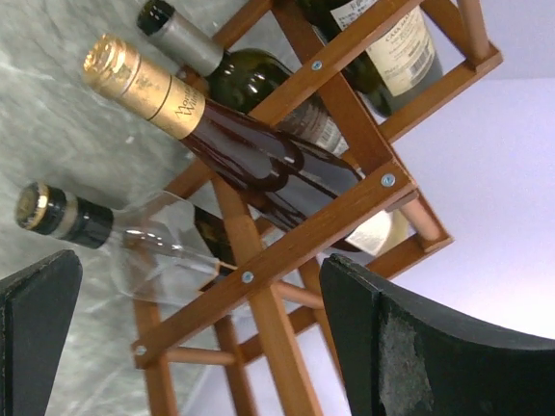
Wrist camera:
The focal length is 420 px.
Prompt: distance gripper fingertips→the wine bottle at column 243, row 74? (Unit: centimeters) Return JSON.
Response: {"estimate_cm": 24.1}

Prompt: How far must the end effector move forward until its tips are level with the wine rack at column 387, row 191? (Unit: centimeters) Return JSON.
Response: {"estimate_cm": 7.5}

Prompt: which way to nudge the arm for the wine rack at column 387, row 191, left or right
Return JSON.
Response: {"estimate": "right"}

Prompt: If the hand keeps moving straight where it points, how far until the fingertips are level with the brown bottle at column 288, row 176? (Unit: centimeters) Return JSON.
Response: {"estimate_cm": 11.5}

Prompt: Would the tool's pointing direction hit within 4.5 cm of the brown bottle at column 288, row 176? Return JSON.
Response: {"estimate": false}

